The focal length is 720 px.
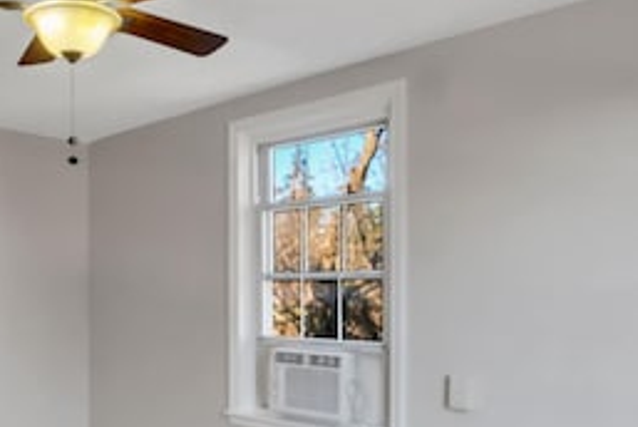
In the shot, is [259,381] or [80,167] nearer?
[259,381]

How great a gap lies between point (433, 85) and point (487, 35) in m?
0.25

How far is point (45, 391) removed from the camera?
4.19m

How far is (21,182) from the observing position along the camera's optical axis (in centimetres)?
420

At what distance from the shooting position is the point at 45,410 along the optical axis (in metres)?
4.16

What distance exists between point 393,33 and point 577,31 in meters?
0.62

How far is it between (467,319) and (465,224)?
0.37 m

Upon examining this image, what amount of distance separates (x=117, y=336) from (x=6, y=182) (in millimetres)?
1158

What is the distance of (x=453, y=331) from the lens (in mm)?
3041

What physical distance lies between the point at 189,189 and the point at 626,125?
2092 millimetres

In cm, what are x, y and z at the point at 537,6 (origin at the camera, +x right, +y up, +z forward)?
(70, 69, 294)

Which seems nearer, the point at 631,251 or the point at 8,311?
the point at 631,251

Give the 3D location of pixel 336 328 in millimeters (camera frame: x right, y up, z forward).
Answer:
(65, -553, 3508)

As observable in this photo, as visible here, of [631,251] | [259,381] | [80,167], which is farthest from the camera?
[80,167]

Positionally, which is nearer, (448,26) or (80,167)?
(448,26)

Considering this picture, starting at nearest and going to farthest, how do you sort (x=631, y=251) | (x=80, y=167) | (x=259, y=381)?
(x=631, y=251) → (x=259, y=381) → (x=80, y=167)

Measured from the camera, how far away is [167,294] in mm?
4053

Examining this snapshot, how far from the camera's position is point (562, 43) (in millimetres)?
2941

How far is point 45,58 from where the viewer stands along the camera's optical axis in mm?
2367

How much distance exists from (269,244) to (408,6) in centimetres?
141

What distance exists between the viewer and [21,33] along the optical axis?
2756mm

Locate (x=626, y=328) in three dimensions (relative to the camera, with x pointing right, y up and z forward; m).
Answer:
(0.98, -0.41, 2.70)

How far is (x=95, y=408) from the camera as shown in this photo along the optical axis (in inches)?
172
